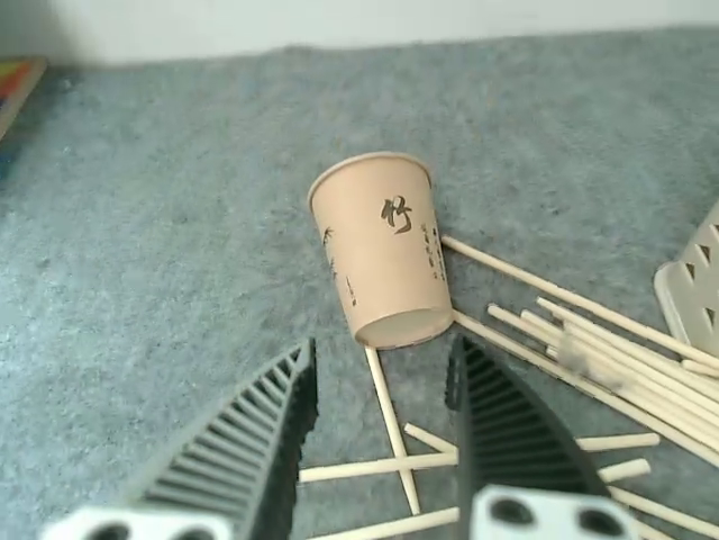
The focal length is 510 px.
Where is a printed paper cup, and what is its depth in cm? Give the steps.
Pixel: (382, 251)
Opposite edges: (364, 154), (396, 347)
Size in the image = √((396 - 364)² + (347 - 154)²) = 196 px
True size ≈ 10.4 cm
Distance = focal length · true size / size in the image = 510 · 10.4 / 196 = 27.1 cm
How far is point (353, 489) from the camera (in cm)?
24.4
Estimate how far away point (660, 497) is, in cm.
23.0
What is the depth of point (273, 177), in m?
0.364
